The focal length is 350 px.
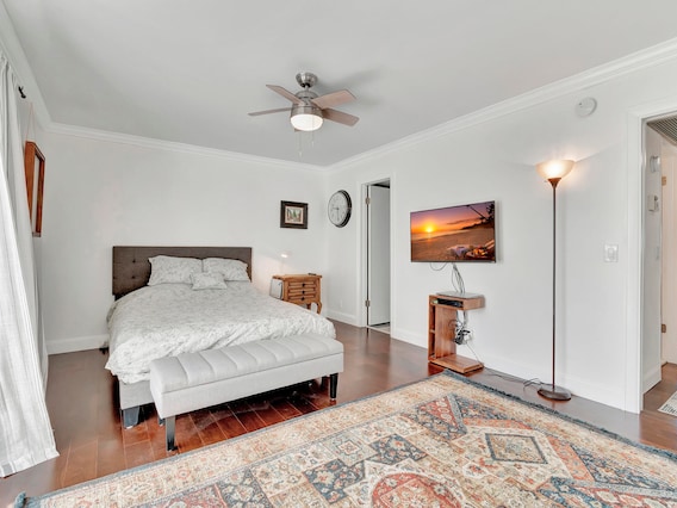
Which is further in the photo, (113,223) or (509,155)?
(113,223)

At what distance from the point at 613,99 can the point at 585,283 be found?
55.7 inches

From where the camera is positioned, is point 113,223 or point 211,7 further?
point 113,223

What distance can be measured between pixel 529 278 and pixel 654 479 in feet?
5.55

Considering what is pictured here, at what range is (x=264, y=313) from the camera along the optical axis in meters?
3.15

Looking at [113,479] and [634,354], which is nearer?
[113,479]

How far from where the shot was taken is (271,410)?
261 centimetres

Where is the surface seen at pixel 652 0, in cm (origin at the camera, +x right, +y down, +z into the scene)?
(172, -139, 192)

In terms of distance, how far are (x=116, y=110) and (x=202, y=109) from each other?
0.86 metres

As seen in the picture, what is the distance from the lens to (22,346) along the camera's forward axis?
6.43 feet

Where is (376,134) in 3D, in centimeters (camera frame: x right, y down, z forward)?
(45, -142, 419)

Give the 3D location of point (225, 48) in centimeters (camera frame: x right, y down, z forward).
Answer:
(-77, -141, 243)

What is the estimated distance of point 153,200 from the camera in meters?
4.54

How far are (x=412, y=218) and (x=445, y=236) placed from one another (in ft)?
1.77

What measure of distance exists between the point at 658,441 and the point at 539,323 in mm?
1118

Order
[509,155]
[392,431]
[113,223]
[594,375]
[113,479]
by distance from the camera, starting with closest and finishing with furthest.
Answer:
1. [113,479]
2. [392,431]
3. [594,375]
4. [509,155]
5. [113,223]

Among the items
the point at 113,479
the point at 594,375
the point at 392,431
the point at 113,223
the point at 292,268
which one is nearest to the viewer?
the point at 113,479

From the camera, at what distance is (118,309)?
3582 millimetres

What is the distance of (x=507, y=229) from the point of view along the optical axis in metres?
3.35

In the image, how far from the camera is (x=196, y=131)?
13.7 ft

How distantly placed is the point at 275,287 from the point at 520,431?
3.71m

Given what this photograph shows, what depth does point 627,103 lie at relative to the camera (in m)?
2.58

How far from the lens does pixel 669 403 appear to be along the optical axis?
266cm
